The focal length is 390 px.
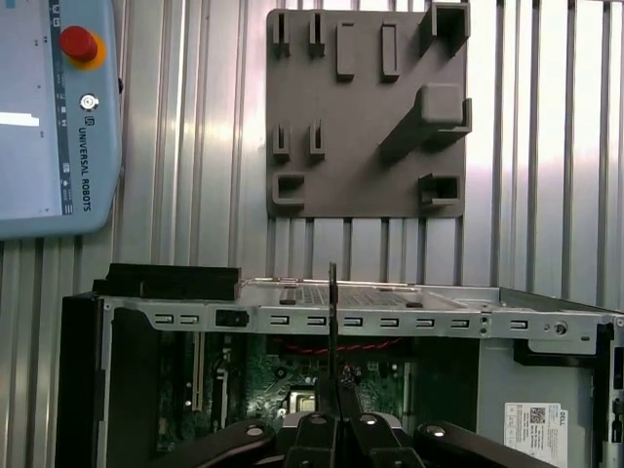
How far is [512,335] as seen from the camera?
9.31 inches

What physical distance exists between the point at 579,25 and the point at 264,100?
0.35 metres

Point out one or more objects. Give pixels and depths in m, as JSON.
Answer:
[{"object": "teach pendant", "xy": [49, 117], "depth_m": 0.364}]

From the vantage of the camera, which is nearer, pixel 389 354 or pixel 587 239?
pixel 389 354

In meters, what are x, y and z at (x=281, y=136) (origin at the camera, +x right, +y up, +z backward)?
(-0.031, 0.102, -0.387)

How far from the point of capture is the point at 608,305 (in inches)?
16.15

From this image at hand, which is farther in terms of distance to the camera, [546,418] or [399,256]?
[399,256]

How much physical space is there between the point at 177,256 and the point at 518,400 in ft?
1.06

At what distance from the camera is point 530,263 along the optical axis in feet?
1.34

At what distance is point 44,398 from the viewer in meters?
0.38

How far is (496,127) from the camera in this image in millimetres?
409

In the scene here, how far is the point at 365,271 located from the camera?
1.321ft

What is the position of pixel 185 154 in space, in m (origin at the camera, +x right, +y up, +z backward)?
(-0.131, 0.087, -0.399)

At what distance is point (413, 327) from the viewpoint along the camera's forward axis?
0.765ft

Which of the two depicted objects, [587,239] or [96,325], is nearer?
[96,325]

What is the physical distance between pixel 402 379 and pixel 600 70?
395 millimetres

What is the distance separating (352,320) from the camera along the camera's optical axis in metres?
0.23

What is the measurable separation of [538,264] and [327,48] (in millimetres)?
320
